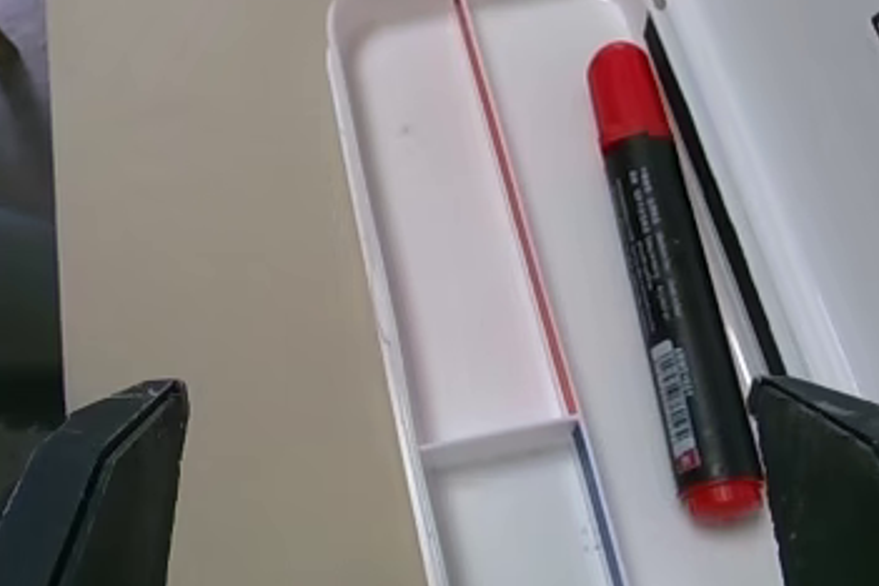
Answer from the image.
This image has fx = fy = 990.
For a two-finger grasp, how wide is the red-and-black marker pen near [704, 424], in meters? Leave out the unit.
0.017

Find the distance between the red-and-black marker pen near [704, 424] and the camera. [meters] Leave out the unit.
0.211

